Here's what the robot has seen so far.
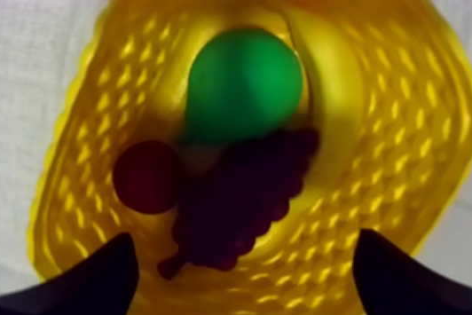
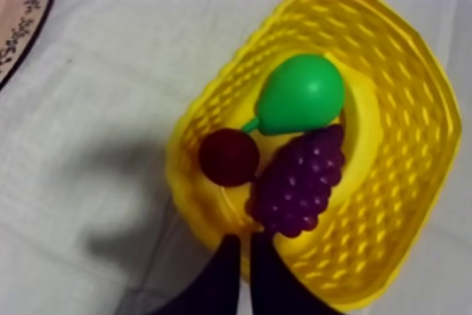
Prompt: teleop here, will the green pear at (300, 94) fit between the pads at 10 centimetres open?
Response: yep

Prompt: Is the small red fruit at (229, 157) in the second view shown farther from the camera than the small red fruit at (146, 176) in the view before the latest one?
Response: yep

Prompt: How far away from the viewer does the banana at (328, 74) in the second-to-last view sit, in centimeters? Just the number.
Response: 21.1

